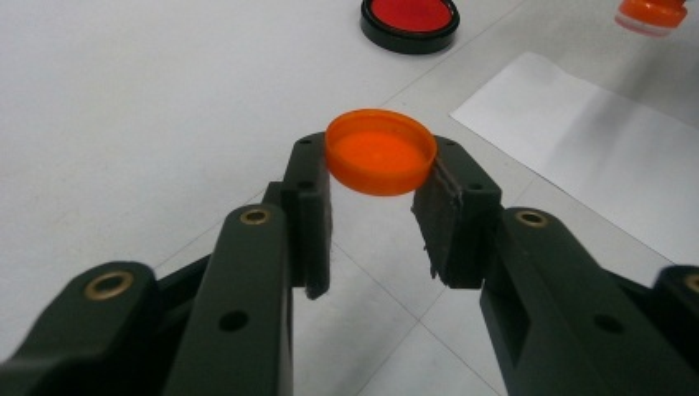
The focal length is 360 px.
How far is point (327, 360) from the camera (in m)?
0.13
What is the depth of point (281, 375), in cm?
4.9
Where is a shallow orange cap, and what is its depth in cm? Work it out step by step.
Pixel: (379, 144)
Opposite edges: (327, 152), (436, 152)
Apparent size = 436 - 327 = 109 px
Real size ≈ 3.2 cm
Distance from the camera = focal length * real size / apparent size = 360 * 3.2 / 109 = 10.6 cm
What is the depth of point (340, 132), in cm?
11.0
